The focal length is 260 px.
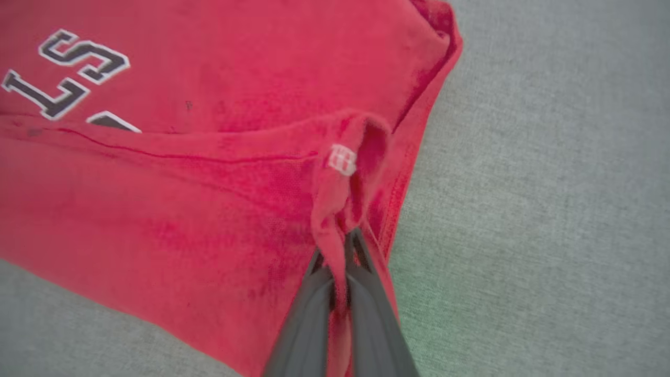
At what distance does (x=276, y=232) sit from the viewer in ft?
0.410

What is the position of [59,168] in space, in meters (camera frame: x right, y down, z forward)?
(-0.142, -0.010, 0.127)

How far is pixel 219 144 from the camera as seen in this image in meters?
0.130

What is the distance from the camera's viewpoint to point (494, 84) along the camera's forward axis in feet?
0.510

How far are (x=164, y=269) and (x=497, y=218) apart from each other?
0.565ft

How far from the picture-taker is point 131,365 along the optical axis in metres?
0.133

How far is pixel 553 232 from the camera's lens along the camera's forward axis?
5.32 inches

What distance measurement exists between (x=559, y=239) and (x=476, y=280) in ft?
0.172

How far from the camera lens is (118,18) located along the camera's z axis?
15.3 cm

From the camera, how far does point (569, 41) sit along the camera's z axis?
166mm

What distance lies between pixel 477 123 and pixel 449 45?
4.7 cm

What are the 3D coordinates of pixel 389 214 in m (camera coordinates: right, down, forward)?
(0.028, 0.014, 0.131)

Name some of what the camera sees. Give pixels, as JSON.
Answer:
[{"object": "fabric", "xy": [335, 209]}]

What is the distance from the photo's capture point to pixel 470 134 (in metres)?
0.147

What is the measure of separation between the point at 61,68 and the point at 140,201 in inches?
4.24
